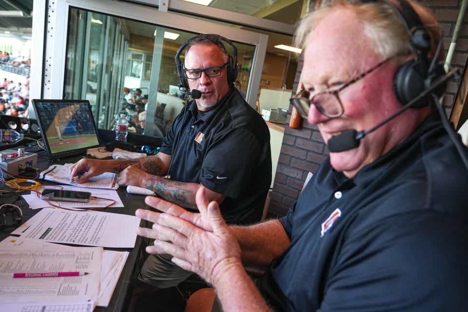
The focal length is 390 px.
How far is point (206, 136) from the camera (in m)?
1.294
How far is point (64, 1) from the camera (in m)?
1.682
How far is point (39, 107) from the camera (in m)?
1.332
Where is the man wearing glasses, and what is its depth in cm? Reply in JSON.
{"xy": [201, 154], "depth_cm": 130.0}
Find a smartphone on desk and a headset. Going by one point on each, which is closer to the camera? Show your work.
Smartphone on desk: pixel (66, 195), depth ≈ 99.7 cm
Headset: pixel (185, 83), depth ≈ 142.4 cm
Compare the depths: 99.7 < 142.4
Answer: smartphone on desk
